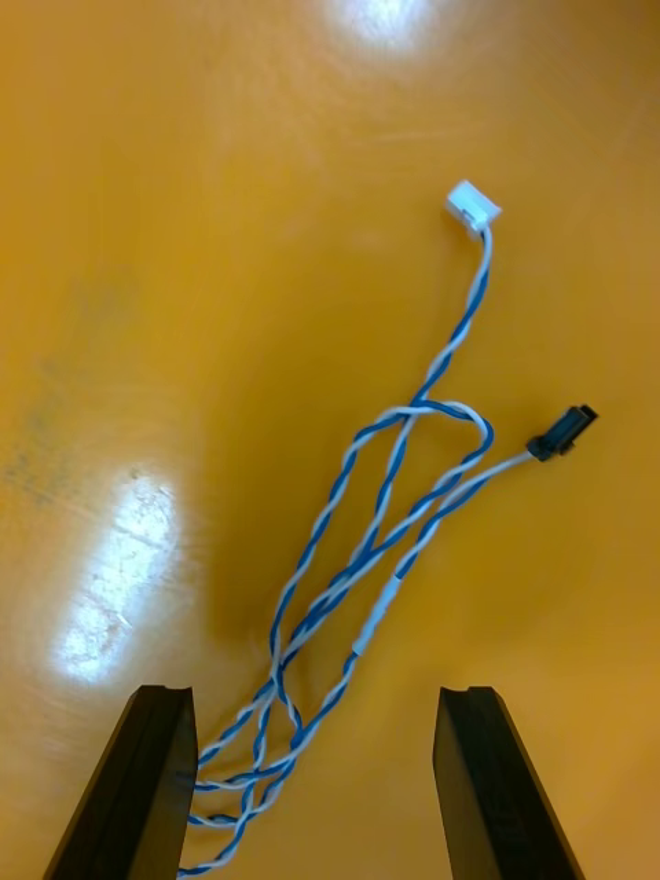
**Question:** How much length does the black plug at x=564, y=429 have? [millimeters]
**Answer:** 14 millimeters

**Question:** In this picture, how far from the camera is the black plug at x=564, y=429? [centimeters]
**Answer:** 9.5 centimeters

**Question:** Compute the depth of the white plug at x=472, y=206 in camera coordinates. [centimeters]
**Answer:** 9.1 centimeters

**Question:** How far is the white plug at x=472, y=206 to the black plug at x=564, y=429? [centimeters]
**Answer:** 4.2 centimeters

